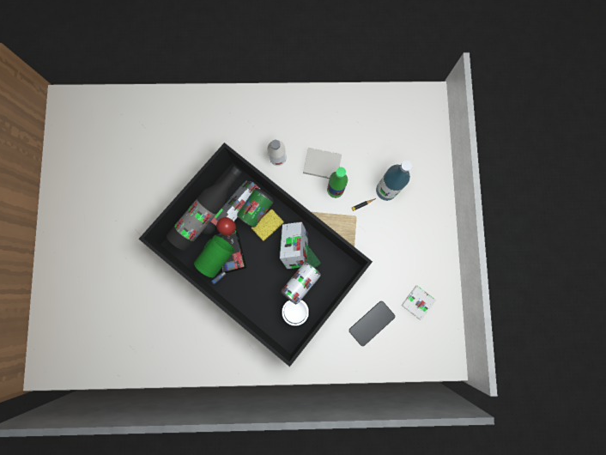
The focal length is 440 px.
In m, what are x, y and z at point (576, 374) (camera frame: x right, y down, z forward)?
(1.483, 0.799, 2.340)

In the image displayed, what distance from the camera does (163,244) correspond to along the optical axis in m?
1.506

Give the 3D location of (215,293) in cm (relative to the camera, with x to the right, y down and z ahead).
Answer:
(-28.7, 21.4, 142.4)

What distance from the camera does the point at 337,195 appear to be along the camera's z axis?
1.490m

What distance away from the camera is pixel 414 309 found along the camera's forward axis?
4.764ft

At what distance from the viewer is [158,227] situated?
1379 mm

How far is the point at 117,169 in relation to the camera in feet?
5.081

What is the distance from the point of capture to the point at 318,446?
228.5cm

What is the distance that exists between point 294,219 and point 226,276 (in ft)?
1.006

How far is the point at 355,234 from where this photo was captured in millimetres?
1514

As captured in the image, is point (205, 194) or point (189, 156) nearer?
point (205, 194)

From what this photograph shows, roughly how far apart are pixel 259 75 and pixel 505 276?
1835 millimetres

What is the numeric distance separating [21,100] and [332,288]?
3.945 feet

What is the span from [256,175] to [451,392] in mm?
1078

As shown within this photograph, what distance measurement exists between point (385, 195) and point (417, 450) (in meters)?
1.551

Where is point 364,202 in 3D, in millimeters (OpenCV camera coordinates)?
(214, -89, 1518)

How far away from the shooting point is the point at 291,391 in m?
1.710

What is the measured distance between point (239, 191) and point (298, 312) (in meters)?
0.459

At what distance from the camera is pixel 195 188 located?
1.418m

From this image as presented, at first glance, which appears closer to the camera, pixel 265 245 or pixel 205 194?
pixel 205 194
